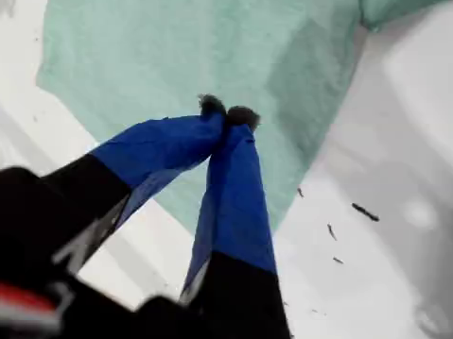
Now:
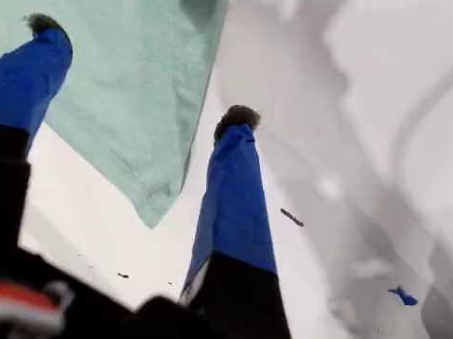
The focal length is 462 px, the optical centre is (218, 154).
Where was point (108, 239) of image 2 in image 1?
[181, 260]
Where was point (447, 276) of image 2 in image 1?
out of view
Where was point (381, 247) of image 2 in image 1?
out of view
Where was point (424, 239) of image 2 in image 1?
out of view
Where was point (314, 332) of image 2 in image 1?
out of view
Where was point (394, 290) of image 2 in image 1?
out of view
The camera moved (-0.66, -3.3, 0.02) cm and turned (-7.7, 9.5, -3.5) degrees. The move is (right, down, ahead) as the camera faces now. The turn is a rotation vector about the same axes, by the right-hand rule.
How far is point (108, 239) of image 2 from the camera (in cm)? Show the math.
In image 1: (181, 260)
Lens distortion: small
Without the rotation = (181, 260) rotated by (7.7, -9.5, 3.5) degrees = (99, 193)
Parallax in y = 193 - 239 = -46 px
Pixels from centre = 193 - 154 = 39 px
Depth = (focal length · move down - pixels from centre · move ahead) / parallax = (462 · (-3.3) - 39 · 0.02) / (-46) = (-1524.6 - 0.78) / (-46) = -1525.38 / (-46) = 33.2 cm
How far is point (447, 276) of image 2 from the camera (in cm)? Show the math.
In image 1: out of view, so can't triangulate
Depth by eye ≈ 23.1 cm
